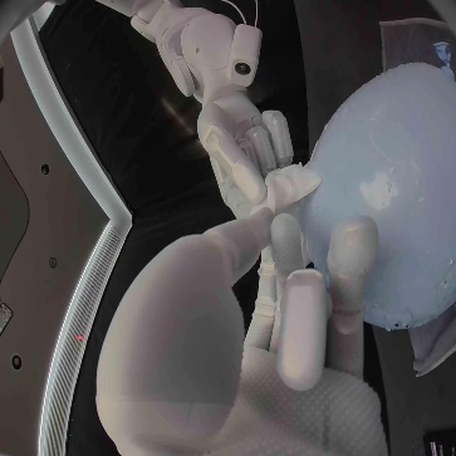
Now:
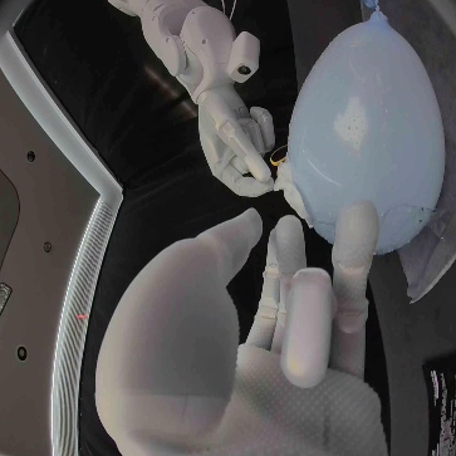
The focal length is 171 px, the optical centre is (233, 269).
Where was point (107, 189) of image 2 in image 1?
[117, 214]
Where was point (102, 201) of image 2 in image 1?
[111, 226]
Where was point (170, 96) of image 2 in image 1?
[186, 132]
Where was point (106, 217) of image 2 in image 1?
[113, 242]
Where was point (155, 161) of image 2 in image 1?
[166, 194]
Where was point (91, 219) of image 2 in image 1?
[98, 241]
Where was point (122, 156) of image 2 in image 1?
[134, 184]
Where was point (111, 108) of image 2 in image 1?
[127, 136]
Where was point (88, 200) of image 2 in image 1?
[97, 222]
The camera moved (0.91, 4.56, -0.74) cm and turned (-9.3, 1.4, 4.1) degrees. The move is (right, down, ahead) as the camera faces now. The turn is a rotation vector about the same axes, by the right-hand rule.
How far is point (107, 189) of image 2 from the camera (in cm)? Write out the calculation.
Same point in image 1: (117, 214)
Lens distortion: too large to triangulate
Depth by eye: about 121.7 cm
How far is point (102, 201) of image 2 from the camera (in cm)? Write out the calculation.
Same point in image 1: (111, 226)
Lens distortion: too large to triangulate
Depth by eye: about 118.8 cm
